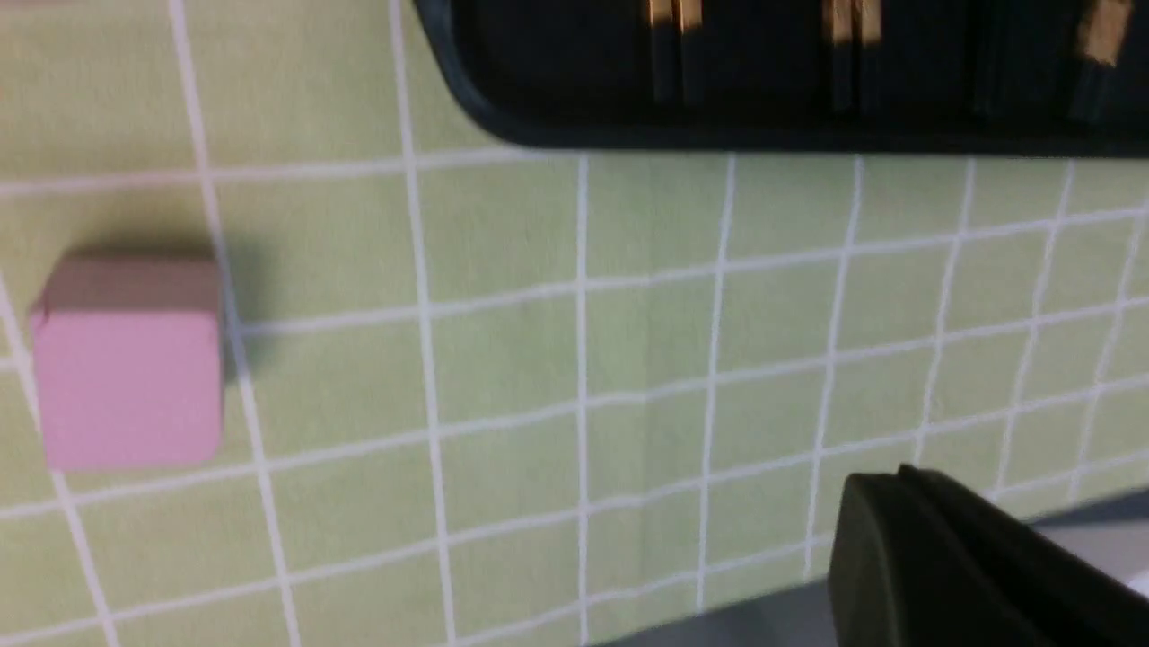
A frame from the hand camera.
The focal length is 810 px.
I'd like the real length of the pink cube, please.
~0.053 m
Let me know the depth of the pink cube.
~0.184 m
